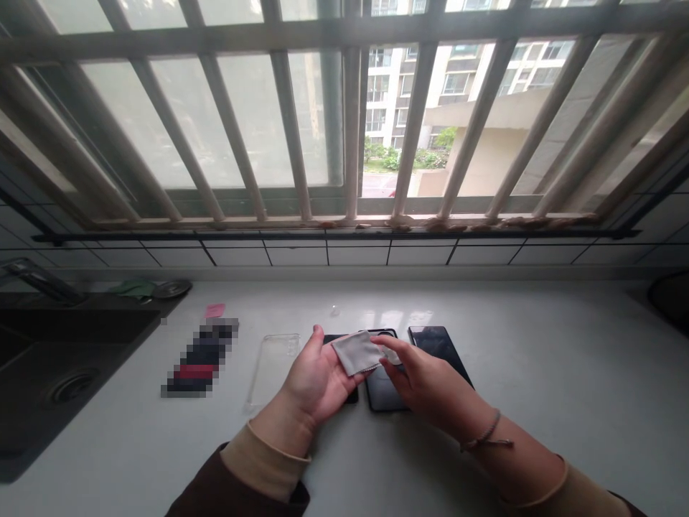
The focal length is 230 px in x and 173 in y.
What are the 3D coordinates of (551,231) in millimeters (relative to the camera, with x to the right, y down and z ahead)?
(452, -79, 521)

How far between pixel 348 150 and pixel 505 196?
332mm

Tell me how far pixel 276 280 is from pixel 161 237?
1.017ft

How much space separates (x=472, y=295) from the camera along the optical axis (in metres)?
0.551

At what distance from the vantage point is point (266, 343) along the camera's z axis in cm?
44.8

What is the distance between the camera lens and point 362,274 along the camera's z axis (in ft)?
1.983

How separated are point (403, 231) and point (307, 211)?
0.221 m

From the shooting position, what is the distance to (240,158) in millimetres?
417

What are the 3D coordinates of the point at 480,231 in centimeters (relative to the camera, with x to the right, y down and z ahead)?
(29.9, -7.9, 51.8)

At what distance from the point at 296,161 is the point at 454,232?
383mm

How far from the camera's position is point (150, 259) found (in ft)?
1.951

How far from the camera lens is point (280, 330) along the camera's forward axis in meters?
0.474

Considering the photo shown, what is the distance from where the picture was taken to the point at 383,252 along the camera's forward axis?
573 millimetres

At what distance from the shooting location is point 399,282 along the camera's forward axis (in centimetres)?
59.8

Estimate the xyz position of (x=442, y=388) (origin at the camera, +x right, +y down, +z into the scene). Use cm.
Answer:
(11.8, 20.9, 28.2)

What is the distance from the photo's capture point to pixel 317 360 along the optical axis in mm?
302

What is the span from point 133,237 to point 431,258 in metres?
0.737

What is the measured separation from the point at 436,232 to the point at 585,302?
0.385 meters
